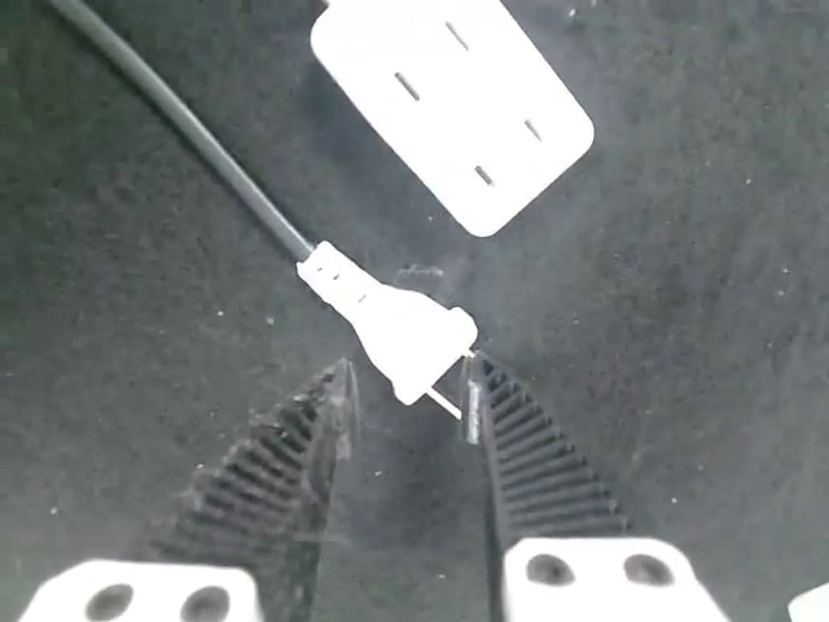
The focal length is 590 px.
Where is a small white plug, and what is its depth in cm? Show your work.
Location: (412, 337)
Edge pixels: (339, 251), (446, 371)
Apparent span = sqrt((446 - 339)**2 + (371 - 251)**2) = 161 px
Physical span ~ 3.6 cm
Distance from the camera = focal length * physical span / apparent span = 590 * 3.6 / 161 = 13.2 cm
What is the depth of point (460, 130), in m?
0.108
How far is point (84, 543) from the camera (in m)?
0.144
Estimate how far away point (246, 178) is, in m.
0.123
